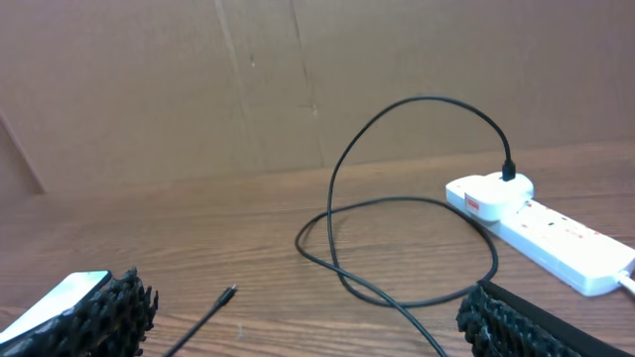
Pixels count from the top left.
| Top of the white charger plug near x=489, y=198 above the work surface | 5.7 cm |
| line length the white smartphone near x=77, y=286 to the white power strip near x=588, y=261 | 60.0 cm |
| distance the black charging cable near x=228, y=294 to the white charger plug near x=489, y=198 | 31.4 cm |
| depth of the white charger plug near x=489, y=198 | 35.6 cm |
